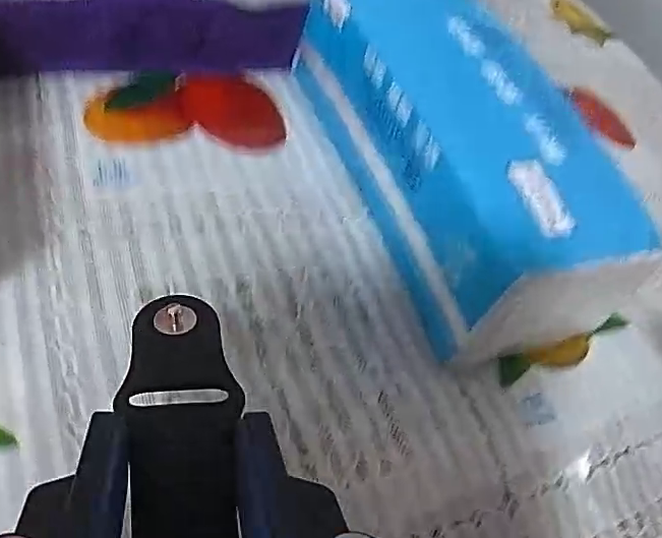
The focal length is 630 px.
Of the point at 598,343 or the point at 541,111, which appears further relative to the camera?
the point at 598,343

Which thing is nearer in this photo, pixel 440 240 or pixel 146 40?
pixel 440 240

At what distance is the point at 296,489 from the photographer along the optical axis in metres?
0.094

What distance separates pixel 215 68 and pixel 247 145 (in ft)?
0.155

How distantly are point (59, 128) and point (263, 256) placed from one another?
9.4 cm

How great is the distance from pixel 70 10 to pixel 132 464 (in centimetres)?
18.7

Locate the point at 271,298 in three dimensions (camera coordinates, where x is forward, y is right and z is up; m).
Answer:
(0.204, -0.020, -0.010)

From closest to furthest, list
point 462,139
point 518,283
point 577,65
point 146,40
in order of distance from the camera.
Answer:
point 518,283 < point 462,139 < point 146,40 < point 577,65

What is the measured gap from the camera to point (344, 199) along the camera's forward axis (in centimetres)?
24.4

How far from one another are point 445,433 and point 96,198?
142 millimetres

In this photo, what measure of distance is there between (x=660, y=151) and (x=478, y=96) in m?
0.242

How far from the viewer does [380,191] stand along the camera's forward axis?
230 millimetres

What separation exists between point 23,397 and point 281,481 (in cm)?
9.7

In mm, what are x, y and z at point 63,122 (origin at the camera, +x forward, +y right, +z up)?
(221, -102, 58)

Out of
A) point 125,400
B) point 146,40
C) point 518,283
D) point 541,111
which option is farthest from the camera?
point 146,40

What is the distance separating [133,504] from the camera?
103 millimetres

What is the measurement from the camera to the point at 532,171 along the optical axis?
7.63 inches

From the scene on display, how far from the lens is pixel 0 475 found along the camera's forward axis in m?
0.139

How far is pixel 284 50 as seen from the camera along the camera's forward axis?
26.9cm

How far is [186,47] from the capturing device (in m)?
0.250

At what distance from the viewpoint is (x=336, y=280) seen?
0.217 meters

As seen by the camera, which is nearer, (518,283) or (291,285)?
(518,283)

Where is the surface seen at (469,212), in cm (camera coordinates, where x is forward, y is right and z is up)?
(18.3, 4.2, 1.7)
